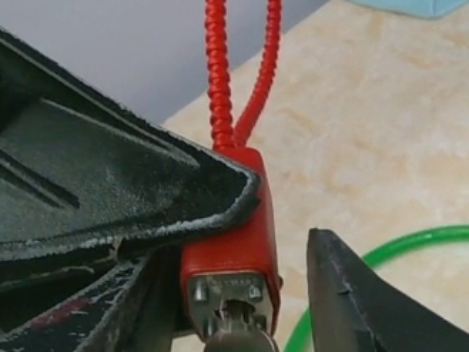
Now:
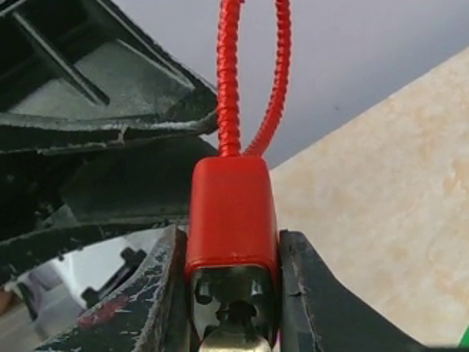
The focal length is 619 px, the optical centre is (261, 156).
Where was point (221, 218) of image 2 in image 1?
moved
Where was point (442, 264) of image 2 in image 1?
hidden
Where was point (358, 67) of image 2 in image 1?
[129, 93]
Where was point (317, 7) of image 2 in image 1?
[82, 34]
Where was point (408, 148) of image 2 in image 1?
hidden
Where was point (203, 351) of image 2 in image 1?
moved
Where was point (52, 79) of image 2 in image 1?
moved
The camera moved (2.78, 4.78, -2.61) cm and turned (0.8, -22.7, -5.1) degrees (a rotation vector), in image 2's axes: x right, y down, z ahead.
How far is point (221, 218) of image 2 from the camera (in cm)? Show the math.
In image 1: it moved, so can't triangulate
Depth by eye ≈ 12.4 cm
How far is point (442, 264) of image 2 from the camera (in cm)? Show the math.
In image 1: hidden, so can't triangulate
Depth by eye ≈ 55.0 cm
